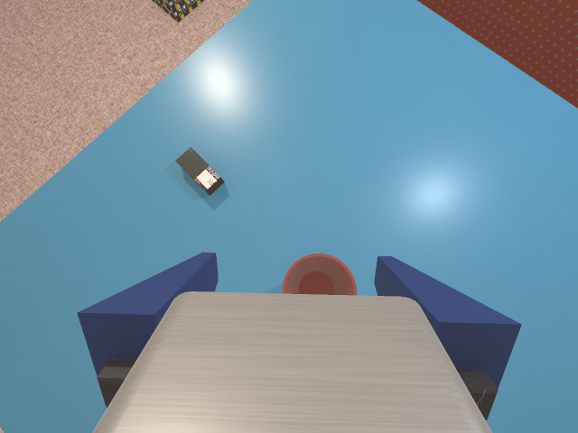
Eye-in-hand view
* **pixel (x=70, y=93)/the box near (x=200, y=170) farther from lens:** pixel (x=70, y=93)
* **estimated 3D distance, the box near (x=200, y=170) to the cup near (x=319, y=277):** 22 centimetres
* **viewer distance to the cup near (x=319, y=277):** 40 centimetres
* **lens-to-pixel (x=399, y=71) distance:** 47 centimetres
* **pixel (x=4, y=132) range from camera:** 147 centimetres
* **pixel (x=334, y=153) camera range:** 44 centimetres
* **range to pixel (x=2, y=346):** 41 centimetres
